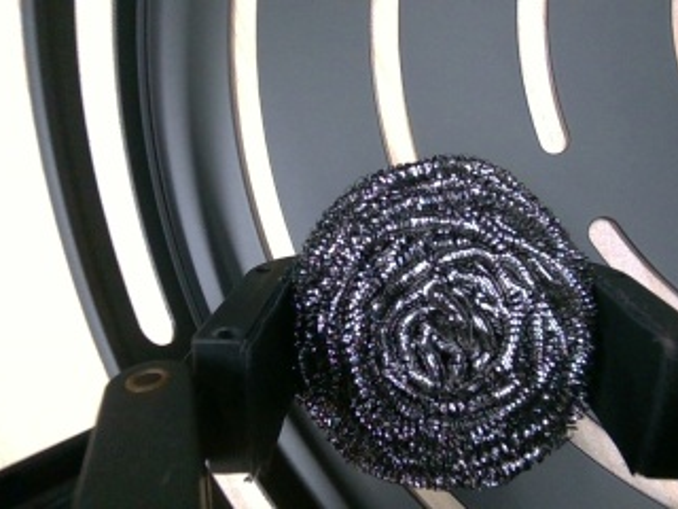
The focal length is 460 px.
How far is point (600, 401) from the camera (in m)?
0.080
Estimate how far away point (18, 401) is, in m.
0.138
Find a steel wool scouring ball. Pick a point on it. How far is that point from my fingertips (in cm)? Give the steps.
Where the fingertips would meet: pixel (423, 281), depth ≈ 11.2 cm
Steel wool scouring ball: pixel (445, 302), depth ≈ 6.7 cm
Forward = object depth - fingertip depth = 6.7 - 11.2 = -4.5 cm
Right of the fingertips ≈ 0.0 cm
Down from the fingertips ≈ 0.0 cm
Total distance = √(forward² + right² + down²) = √((-4.5)² + 0.0² + 0.0²) = 4.5 cm
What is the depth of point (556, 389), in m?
0.067
